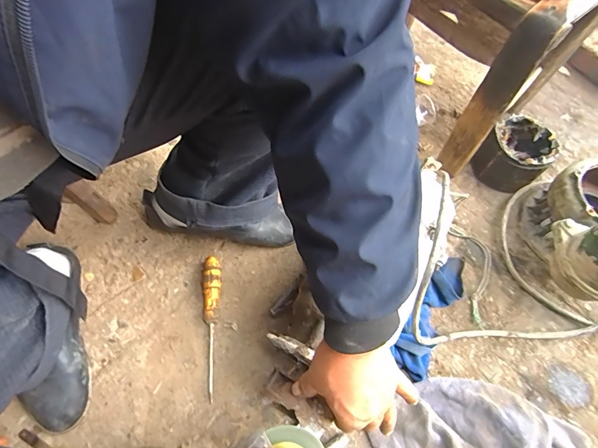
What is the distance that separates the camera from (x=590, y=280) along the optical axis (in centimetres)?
49.8

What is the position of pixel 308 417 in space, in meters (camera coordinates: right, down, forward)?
(0.011, 0.228, 0.427)

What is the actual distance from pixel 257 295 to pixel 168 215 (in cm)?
19.2

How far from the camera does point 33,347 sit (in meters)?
0.423

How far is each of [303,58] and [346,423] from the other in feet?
1.065

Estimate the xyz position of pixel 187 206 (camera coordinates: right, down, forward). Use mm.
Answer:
(-158, -25, 512)

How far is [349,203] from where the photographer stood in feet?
0.824

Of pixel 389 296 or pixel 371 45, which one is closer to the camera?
pixel 371 45

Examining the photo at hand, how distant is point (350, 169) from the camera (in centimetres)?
23.6

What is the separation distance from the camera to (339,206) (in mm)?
250

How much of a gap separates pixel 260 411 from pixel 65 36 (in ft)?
1.679

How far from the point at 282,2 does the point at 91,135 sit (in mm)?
156

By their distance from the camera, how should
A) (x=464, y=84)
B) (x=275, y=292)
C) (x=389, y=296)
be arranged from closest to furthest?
(x=389, y=296)
(x=275, y=292)
(x=464, y=84)

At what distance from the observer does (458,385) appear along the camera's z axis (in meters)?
0.537

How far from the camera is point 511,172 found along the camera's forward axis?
2.221ft

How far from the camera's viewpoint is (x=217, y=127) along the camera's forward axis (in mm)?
407

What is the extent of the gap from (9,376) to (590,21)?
99.0 centimetres

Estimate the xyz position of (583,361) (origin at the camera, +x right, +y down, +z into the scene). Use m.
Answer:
(0.458, 0.223, 0.585)

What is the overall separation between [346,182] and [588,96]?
94.4 cm

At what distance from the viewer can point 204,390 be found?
53.1 cm

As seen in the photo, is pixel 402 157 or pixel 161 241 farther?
pixel 161 241

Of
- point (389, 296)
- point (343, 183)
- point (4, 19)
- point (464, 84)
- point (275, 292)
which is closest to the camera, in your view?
point (4, 19)

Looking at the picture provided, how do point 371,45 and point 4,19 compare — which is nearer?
point 4,19
